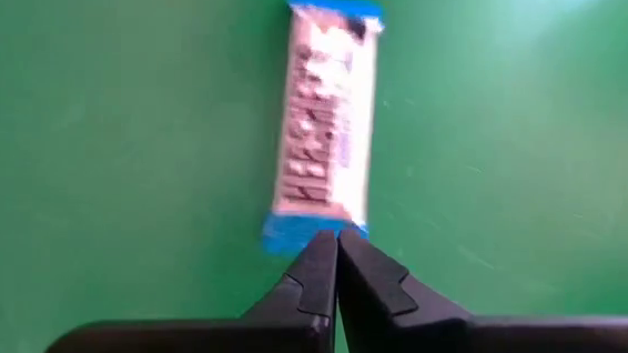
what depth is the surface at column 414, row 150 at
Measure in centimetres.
13.0

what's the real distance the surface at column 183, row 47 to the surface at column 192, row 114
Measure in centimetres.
2.3

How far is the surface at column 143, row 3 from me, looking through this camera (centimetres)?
11.5

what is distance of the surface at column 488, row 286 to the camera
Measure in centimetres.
13.0

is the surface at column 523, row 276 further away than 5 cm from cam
yes

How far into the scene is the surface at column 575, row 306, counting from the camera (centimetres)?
13.7

